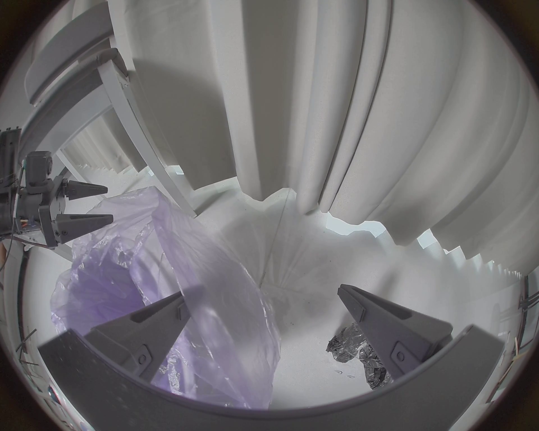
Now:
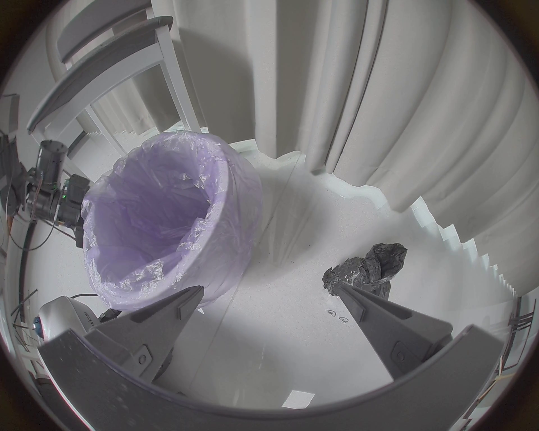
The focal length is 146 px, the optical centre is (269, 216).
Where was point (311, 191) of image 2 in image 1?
[306, 236]
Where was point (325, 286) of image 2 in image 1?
[329, 350]
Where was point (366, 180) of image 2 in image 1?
[367, 216]
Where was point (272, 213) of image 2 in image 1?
[263, 269]
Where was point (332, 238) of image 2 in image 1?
[334, 290]
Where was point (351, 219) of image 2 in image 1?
[353, 262]
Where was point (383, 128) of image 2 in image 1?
[389, 163]
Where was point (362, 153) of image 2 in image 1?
[362, 191]
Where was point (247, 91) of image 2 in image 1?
[221, 124]
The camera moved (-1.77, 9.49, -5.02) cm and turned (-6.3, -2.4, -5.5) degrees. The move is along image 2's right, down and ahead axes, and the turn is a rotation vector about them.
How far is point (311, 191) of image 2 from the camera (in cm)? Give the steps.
In image 1: (306, 236)
Lens distortion: small
Corrected for the turn = (306, 236) rotated by (6.3, 2.4, 5.5) degrees = (311, 224)
Disparity in y = 224 - 191 = 33 px
Pixels from centre = 224 - 216 = 8 px
Depth = (focal length × move down - pixels from centre × move ahead) / disparity = (146 × 9.49 - 8 × (-5.02)) / 33 = (1385.54 - (-40.16)) / 33 = 1425.7 / 33 = 43.2 cm
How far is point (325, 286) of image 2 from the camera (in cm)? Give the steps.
In image 1: (329, 350)
Lens distortion: too large to triangulate
Depth ≈ 27.5 cm
